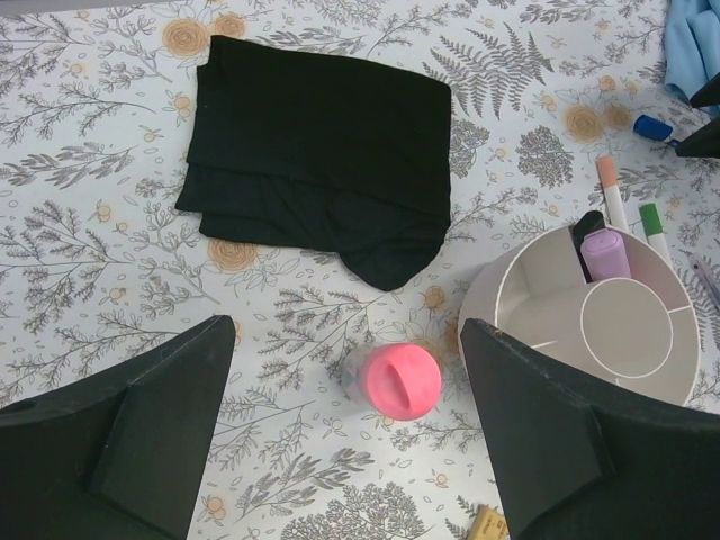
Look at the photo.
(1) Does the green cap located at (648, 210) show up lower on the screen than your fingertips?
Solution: no
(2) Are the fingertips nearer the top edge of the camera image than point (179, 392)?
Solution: yes
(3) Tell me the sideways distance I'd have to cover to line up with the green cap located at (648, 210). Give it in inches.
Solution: right: 11.2
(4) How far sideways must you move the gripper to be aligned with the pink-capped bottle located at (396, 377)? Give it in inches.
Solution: right: 1.0
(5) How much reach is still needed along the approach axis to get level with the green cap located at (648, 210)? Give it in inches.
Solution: 9.1
